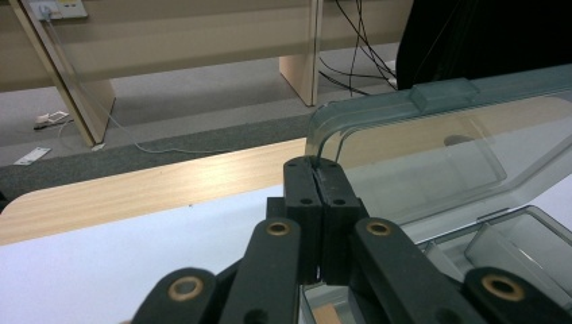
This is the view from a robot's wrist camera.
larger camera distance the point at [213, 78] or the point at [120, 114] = the point at [213, 78]
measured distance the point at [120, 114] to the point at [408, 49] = 1.6 m
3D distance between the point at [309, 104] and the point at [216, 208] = 1.6 m
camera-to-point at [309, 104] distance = 1.8 m
